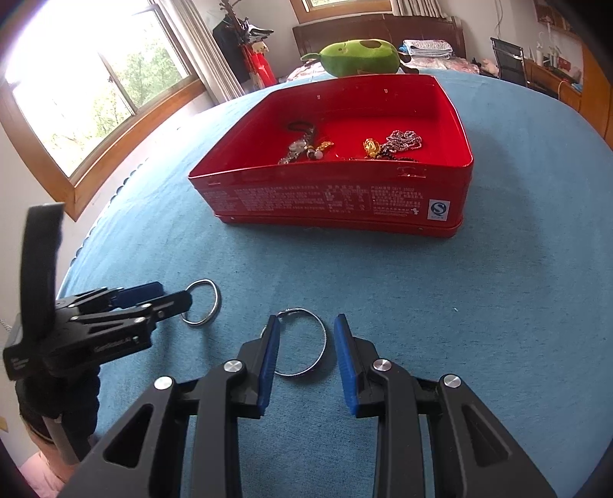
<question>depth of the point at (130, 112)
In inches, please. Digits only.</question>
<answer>40</answer>
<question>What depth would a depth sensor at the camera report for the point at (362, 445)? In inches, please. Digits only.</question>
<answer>4</answer>
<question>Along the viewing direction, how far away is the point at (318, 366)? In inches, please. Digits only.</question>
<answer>6</answer>
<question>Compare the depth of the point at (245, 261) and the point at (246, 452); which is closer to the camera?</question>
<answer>point at (246, 452)</answer>
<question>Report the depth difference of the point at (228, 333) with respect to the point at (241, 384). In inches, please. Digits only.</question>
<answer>4</answer>
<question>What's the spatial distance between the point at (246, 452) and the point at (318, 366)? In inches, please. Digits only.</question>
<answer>3</answer>
